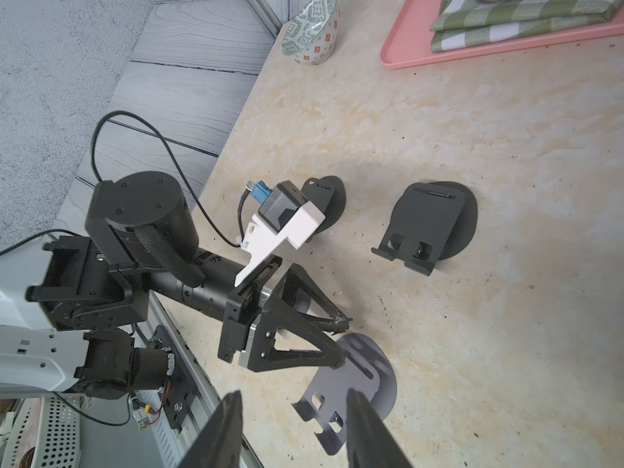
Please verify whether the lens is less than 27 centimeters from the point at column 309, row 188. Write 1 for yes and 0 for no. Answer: 0
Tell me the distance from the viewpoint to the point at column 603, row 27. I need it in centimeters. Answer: 24.9 centimeters.
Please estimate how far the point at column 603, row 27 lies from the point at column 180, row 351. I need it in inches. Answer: 24.2 inches.
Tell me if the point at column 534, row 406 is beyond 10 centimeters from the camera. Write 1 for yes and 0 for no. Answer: 1
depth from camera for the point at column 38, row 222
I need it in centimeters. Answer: 48.9 centimeters.
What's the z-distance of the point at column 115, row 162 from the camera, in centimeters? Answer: 55.2 centimeters.
